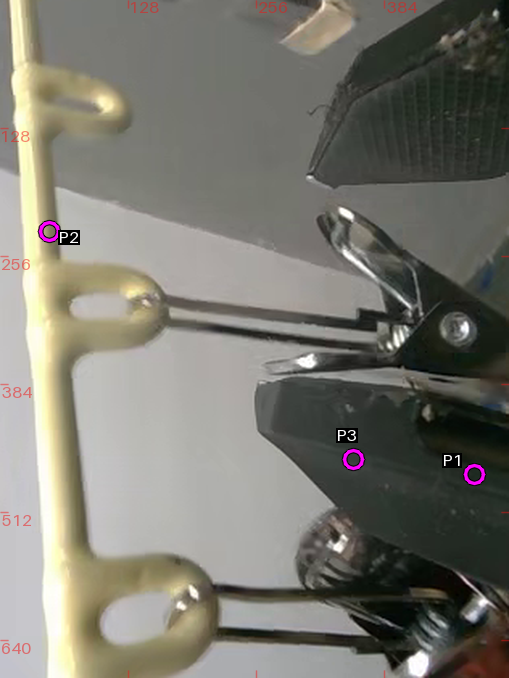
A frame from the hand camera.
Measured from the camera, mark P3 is 7.2 centimetres away.
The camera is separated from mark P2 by 11.0 centimetres.
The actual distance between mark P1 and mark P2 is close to 8.2 centimetres.
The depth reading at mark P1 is 5.8 centimetres.
